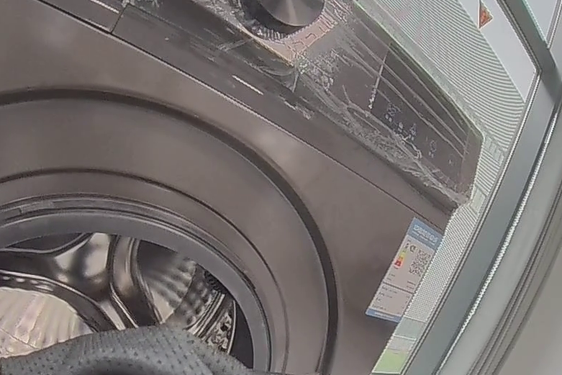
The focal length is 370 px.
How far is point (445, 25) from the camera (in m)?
1.303
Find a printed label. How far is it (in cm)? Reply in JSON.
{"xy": [420, 246], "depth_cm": 38.7}
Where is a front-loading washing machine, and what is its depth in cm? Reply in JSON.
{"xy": [65, 100], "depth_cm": 20.1}
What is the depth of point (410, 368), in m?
1.991
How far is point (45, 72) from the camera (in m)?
0.186
